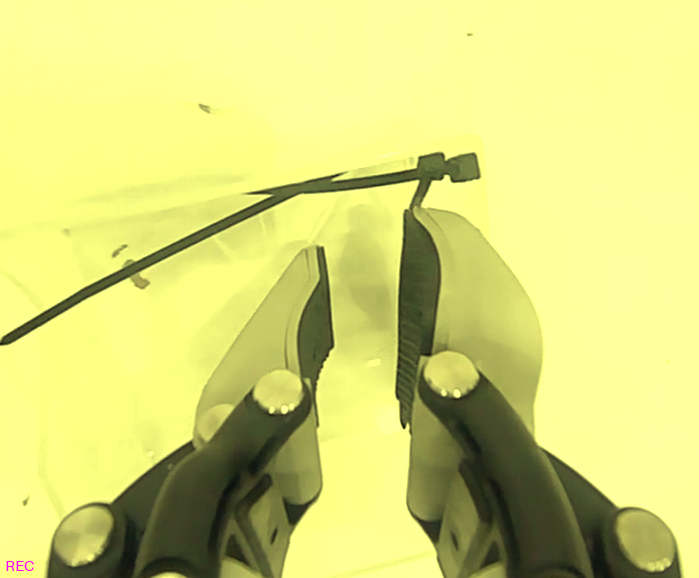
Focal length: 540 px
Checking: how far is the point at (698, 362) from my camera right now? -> Approx. 6.8 in.
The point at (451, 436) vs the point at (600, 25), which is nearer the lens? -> The point at (451, 436).
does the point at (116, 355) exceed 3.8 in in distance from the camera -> Yes.
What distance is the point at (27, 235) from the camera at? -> Approx. 5.0 in.
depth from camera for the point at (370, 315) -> Approx. 5.9 in.
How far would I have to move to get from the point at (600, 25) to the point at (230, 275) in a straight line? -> Approx. 4.4 in.
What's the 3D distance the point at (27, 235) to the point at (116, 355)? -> Approx. 1.5 in.
